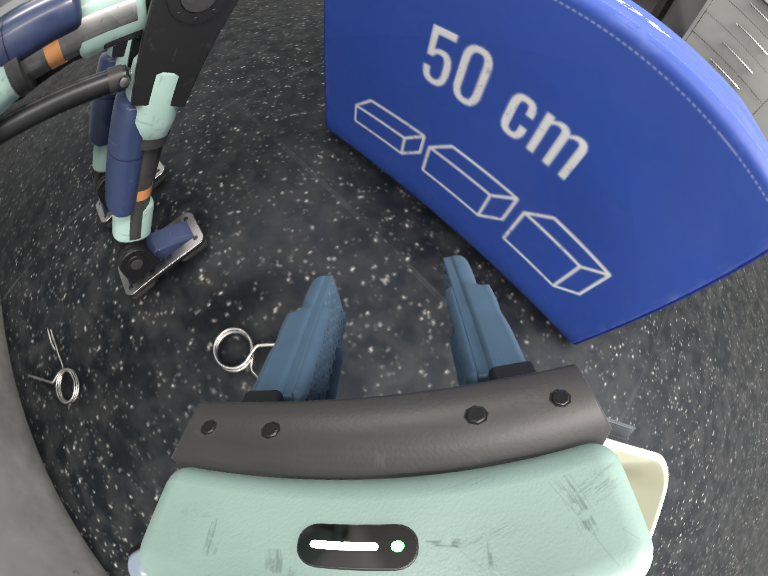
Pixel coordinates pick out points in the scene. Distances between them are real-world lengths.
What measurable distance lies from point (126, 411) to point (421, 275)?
50.0 cm

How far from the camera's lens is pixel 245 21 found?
2.515 ft

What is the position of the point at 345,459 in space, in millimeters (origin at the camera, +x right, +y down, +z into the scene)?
(-7, 32, 54)

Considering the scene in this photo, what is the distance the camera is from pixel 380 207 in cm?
51.2

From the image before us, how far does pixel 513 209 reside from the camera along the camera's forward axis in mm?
375

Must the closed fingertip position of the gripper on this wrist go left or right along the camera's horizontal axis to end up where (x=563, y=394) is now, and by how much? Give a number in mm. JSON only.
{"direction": "right", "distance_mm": 32}

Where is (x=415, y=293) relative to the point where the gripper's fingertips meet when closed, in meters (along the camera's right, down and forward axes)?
(0.042, 0.006, 0.310)

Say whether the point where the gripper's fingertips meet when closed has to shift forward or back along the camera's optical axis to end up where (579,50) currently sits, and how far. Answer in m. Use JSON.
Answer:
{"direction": "forward", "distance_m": 0.028}

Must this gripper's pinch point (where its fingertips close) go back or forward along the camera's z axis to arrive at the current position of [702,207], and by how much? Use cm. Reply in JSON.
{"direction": "forward", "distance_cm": 2.4}

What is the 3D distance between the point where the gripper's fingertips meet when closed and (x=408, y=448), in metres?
0.10

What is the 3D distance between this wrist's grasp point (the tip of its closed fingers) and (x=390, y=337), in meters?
0.29

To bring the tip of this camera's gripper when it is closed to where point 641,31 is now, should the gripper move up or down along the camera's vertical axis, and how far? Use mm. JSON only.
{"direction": "up", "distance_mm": 200}

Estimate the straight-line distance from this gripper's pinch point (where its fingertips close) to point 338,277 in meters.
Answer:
0.32

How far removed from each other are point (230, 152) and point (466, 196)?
441 mm

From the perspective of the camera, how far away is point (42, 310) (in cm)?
36.8

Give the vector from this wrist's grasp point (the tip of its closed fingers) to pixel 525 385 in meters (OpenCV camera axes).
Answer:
(0.026, 0.019, -0.093)

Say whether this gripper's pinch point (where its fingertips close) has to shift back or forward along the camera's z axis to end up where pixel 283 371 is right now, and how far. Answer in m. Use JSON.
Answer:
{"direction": "back", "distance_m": 0.060}

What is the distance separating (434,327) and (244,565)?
0.42 metres

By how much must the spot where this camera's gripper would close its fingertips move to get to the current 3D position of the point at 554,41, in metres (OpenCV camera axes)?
(0.143, -0.214, 0.038)

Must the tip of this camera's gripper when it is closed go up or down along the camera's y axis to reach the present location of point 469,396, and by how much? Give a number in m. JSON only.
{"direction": "down", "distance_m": 0.021}
